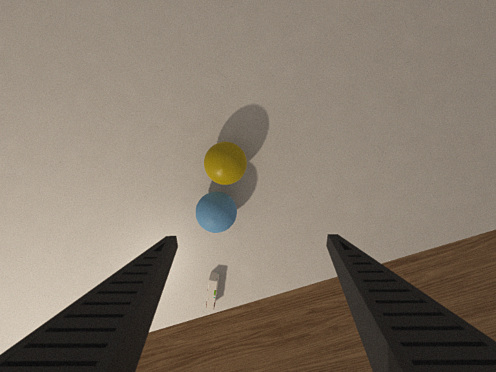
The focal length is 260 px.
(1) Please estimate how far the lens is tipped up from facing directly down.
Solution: 16 deg.
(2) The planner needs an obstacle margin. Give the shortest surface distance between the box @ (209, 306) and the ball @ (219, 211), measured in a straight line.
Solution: 87 mm.
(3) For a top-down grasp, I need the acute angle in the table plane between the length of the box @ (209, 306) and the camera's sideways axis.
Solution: 82 deg.
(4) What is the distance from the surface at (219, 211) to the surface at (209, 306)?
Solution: 177 mm.
